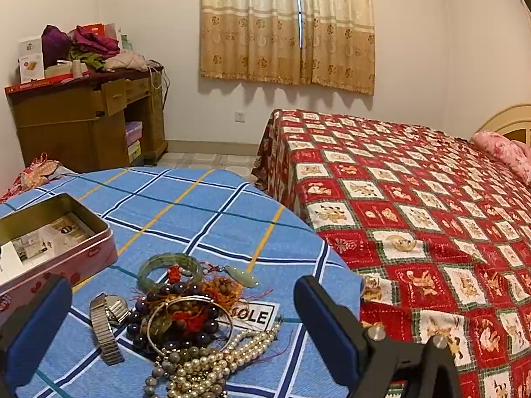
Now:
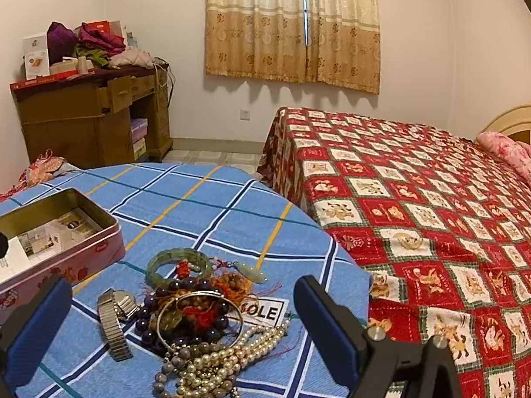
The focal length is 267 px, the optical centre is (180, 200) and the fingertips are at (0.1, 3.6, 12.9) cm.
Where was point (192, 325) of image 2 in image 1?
[182, 330]
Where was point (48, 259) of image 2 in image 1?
[41, 264]
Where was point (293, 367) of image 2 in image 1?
[283, 371]
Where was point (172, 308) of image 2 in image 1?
[162, 313]
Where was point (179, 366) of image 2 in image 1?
[169, 370]
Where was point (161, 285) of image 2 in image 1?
[153, 289]
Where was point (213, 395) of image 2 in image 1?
out of view
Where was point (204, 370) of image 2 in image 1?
[194, 374]
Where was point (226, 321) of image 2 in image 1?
[216, 326]
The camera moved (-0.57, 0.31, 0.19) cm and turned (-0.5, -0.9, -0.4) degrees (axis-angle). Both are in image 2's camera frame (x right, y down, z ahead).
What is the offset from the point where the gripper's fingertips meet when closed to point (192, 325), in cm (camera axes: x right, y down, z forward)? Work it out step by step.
Same point in image 1: (182, 330)
Lens distortion: too large to triangulate
Estimated depth ~ 19.9 cm
Right of the camera ~ 1.0 cm
Down from the camera ~ 10.1 cm
Offset = (right, down, depth) - fingertips = (1.0, 10.1, 19.9) - (0.1, 3.6, 12.9) = (0.9, 6.5, 7.0) cm
Is that point where the fingertips would close? no
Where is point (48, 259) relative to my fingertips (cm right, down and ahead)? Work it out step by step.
Same point in image 1: (41, 264)
Lens distortion: too large to triangulate
Estimated depth ~ 24.3 cm
Right of the camera ~ -13.3 cm
Down from the camera ~ 5.9 cm
Offset = (right, down, depth) - fingertips = (-13.3, 5.9, 24.3) - (0.1, 3.6, 12.9) = (-13.4, 2.3, 11.4) cm
Is that point where the fingertips would close? no
